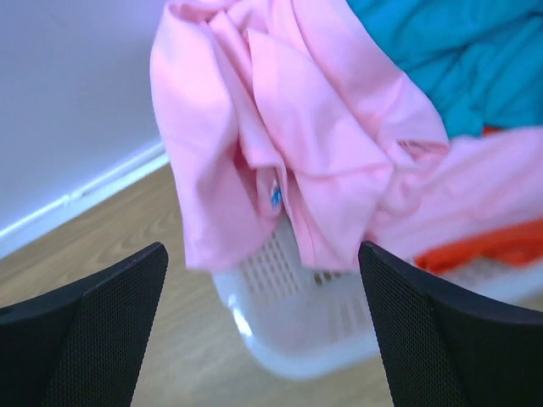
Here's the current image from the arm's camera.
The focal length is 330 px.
nearest pick (the spot at (506, 248), the spot at (66, 236)) = spot at (506, 248)
the spot at (419, 66) camera range (inches) = 9.5
camera proximity the spot at (134, 303) vs the spot at (23, 215) = spot at (134, 303)
